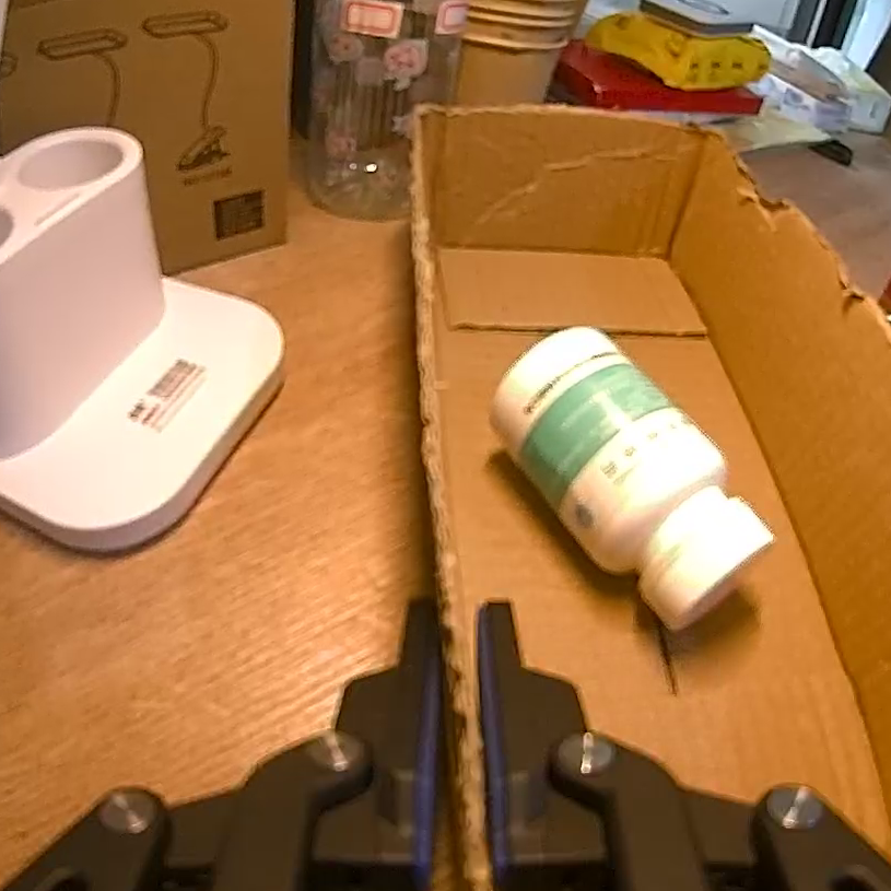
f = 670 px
1. Does the white pill bottle at <619, 461> measure less than 4 in from side to side?
(A) Yes (B) No
(A)
2. what depth is the green label at <612, 397> at
(A) 19 in (B) 34 in (C) 6 in (D) 11 in
(C)
3. How far is the white pill bottle at <619, 461> from where the picture was taken?
(A) 6 in (B) 3 in
(A)
4. Please estimate how far the white pill bottle at <619, 461> lies from the cardboard box at <151, 18>.
(A) 8 in (B) 1 in (C) 2 in (D) 4 in
(A)
